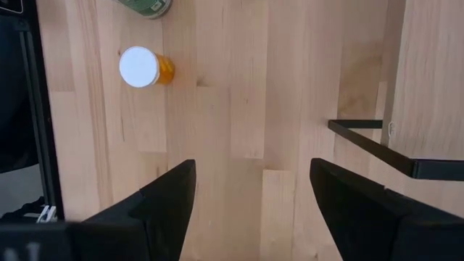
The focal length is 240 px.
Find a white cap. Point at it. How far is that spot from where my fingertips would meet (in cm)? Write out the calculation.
Where the fingertips would meet: pixel (254, 170), depth ≈ 10.9 cm
White cap: pixel (139, 71), depth ≈ 25.5 cm
Forward = object depth − fingertip depth = 25.5 − 10.9 = 14.6 cm
Right of the fingertips ≈ -11.0 cm
Down from the fingertips ≈ -8.3 cm
Total distance = √(forward² + right² + down²) = √(14.6² + (-11.0)² + (-8.3)²) = 20.1 cm
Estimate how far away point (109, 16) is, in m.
0.320
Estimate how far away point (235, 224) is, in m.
0.351
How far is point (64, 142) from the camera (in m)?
0.364
